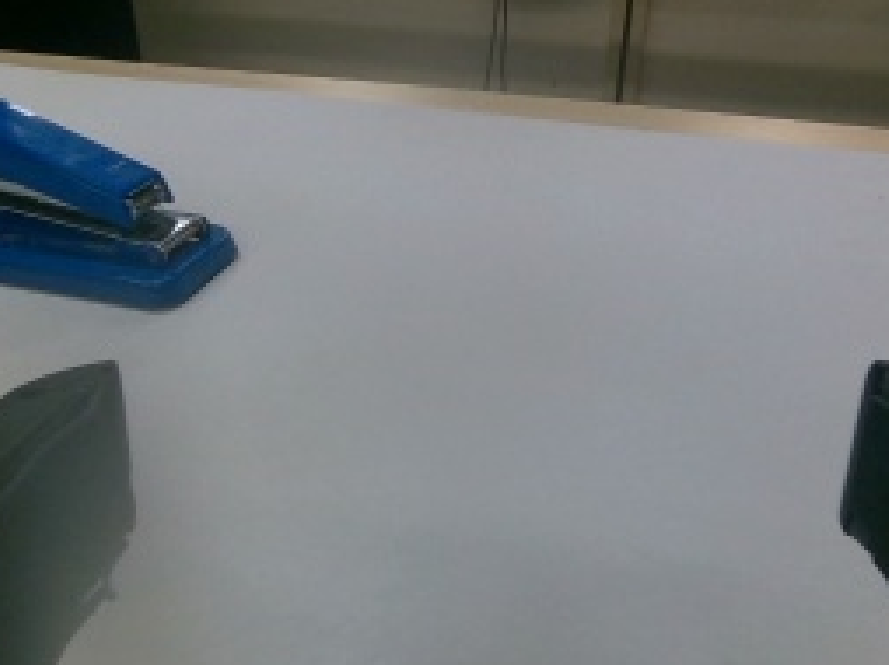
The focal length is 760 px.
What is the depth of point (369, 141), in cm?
38.9
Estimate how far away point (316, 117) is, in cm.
42.1
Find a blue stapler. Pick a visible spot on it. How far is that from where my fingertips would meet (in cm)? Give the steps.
Where the fingertips would meet: pixel (475, 382), depth ~ 11.2 cm
Blue stapler: pixel (47, 218), depth ~ 27.8 cm
Forward = object depth - fingertip depth = 27.8 - 11.2 = 16.6 cm
Right of the fingertips ~ -14.4 cm
Down from the fingertips ~ -5.0 cm
Total distance = sqrt(forward**2 + right**2 + down**2) = sqrt(16.6**2 + (-14.4)**2 + (-5.0)**2) = 22.5 cm
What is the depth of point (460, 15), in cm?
145.8
